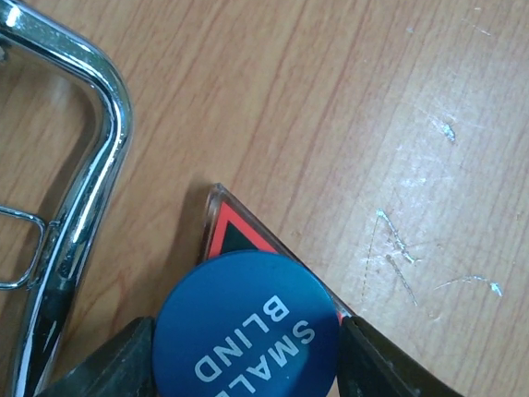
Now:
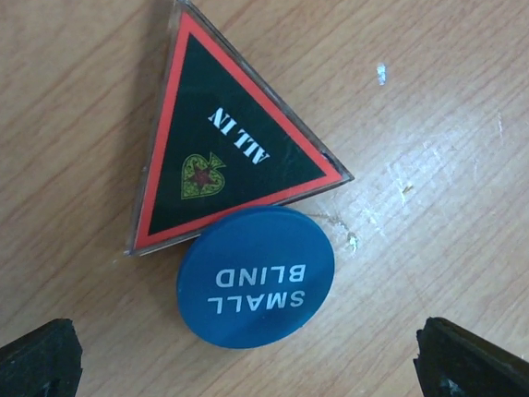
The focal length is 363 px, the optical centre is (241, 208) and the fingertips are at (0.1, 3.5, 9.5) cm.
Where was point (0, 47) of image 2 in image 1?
[138, 275]
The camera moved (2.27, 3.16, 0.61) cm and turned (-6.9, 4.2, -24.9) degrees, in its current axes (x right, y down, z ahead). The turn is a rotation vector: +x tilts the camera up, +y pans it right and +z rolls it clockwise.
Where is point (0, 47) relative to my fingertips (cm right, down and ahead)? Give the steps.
Same point in image 1: (138, 275)
Lens distortion: small
Corrected for the turn = (138, 275) rotated by (6.9, -4.2, 24.9) degrees = (100, 177)
Parallax in y = 177 - 47 = 130 px
Pixels from centre = 177 - 208 = -31 px
Depth = (focal length * move down - pixels from centre * move ahead) / parallax = (363 * 3.16 - (-31) * 0.61) / 130 = (1147.08 - (-18.91)) / 130 = 1165.99 / 130 = 9.0 cm
Right of the camera ≈ -6.1 cm
Down from the camera ≈ -4.1 cm
From the fingertips = (right, down, depth) - fingertips = (-6.1, -4.1, 9.0) - (0.1, 3.5, 9.5) = (-6.2, -7.6, -0.5) cm
Between the fingers? no
